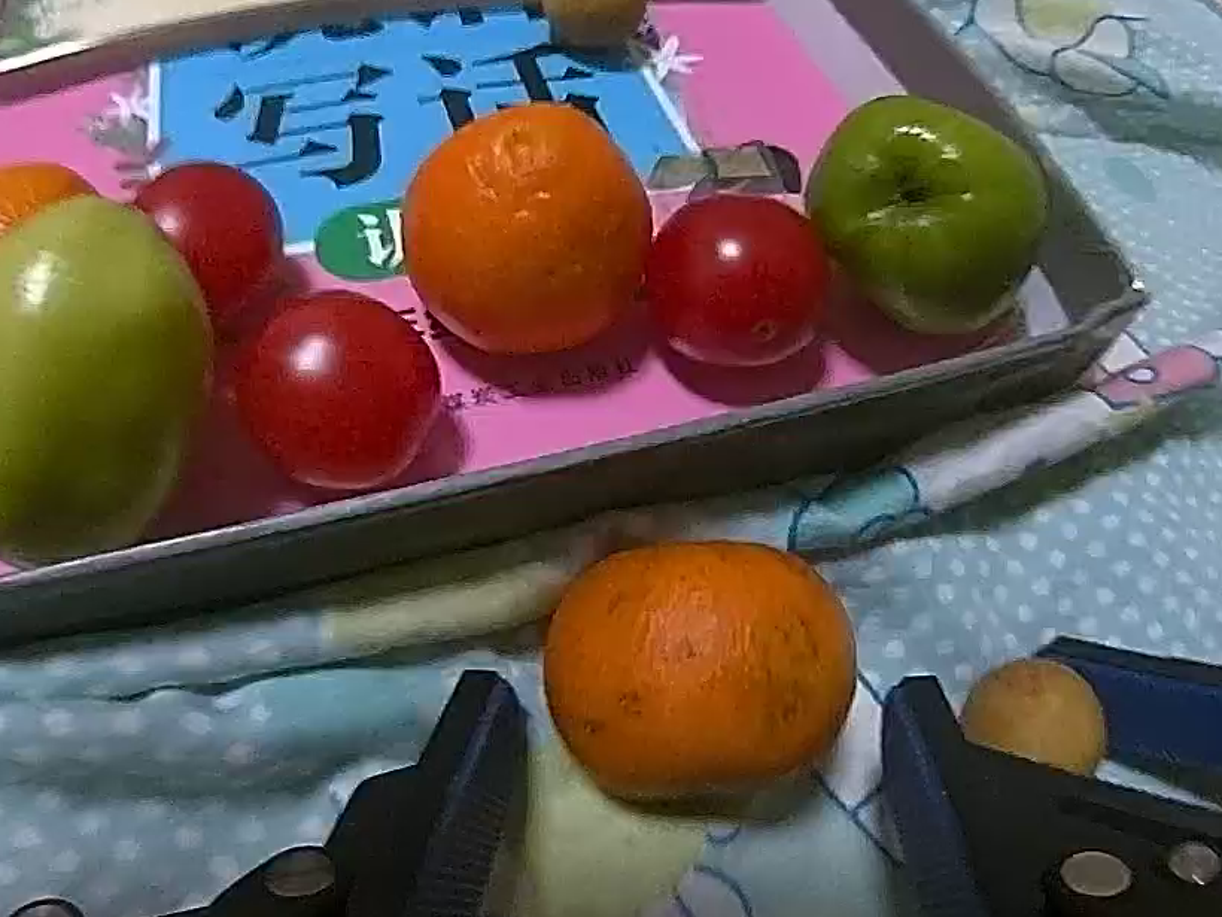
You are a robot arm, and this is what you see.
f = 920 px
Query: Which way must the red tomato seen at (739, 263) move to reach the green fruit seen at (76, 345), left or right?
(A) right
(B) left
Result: B
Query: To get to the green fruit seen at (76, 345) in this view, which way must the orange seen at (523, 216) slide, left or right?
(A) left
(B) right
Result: A
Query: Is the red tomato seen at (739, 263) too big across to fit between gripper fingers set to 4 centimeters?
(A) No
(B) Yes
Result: A
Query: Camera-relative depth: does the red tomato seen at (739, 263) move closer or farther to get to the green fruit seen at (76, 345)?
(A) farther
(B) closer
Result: B
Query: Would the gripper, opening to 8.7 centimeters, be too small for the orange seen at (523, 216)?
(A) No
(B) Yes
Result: A
